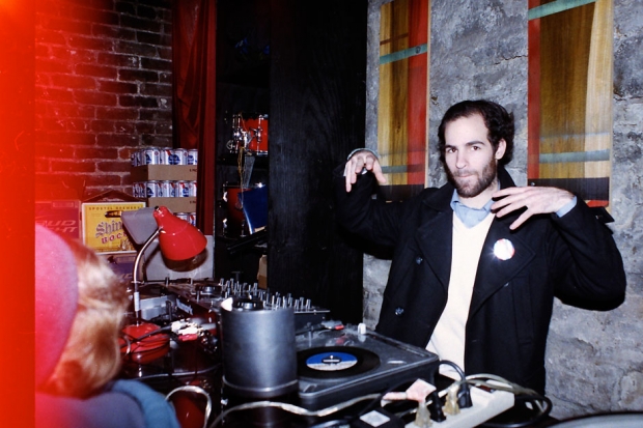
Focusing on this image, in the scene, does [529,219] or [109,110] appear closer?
[529,219]

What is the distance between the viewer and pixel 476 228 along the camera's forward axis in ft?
6.81

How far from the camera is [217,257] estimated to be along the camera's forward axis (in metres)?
3.27

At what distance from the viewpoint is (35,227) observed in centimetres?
62

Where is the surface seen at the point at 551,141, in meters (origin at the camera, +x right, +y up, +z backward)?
(0.95, 0.30, -2.07)

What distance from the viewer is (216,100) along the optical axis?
10.5ft

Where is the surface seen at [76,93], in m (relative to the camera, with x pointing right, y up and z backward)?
(-1.82, 0.89, -3.73)

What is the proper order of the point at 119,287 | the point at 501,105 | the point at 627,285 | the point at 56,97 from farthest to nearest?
1. the point at 56,97
2. the point at 501,105
3. the point at 627,285
4. the point at 119,287

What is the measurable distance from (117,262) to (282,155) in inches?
57.2

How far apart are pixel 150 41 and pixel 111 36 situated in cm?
30

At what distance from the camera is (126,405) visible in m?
0.70

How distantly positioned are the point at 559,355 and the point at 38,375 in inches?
81.1

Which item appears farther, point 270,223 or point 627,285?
point 270,223

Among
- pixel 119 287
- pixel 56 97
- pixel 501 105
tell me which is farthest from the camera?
pixel 56 97

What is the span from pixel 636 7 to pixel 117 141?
11.3 ft

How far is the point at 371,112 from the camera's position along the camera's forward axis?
9.53ft

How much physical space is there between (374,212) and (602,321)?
105 centimetres

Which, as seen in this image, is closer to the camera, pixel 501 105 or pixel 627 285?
pixel 627 285

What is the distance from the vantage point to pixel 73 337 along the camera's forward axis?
2.16ft

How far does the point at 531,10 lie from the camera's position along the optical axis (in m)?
2.13

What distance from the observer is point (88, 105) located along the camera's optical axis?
379 centimetres

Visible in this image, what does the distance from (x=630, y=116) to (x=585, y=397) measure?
1113mm

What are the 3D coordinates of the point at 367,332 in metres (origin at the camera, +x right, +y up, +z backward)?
(0.12, -0.32, -1.36)
